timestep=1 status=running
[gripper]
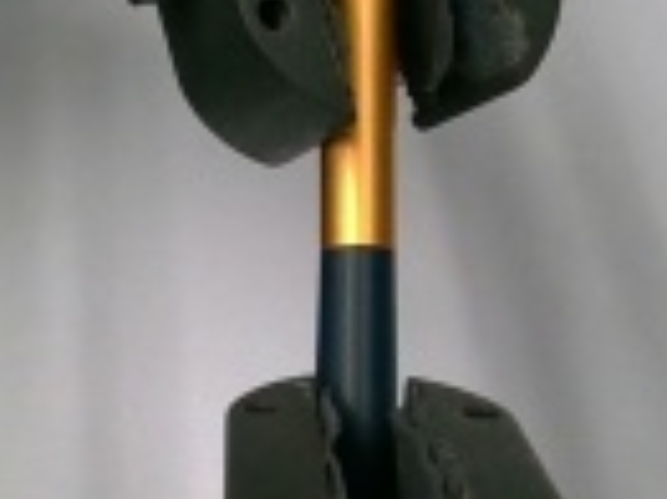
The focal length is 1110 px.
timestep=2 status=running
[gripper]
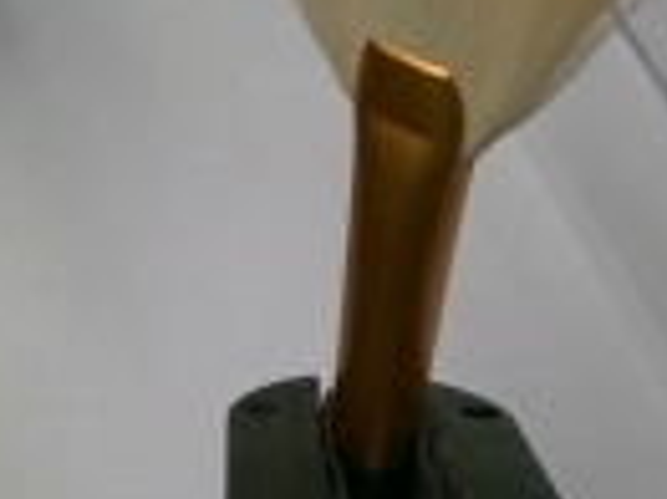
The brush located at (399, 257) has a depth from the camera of 0.087 m.
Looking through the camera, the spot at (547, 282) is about 0.249 m away.
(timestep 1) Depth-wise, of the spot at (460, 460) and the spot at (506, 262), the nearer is the spot at (460, 460).
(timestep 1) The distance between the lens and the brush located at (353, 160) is 0.098 m.
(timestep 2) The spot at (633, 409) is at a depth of 0.233 m.
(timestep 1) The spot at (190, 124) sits 0.281 m from the camera.
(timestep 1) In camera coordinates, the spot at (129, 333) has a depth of 0.242 m.
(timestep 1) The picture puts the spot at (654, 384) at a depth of 0.228 m.
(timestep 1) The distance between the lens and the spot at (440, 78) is 0.100 m.
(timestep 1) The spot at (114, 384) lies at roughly 0.234 m from the camera.
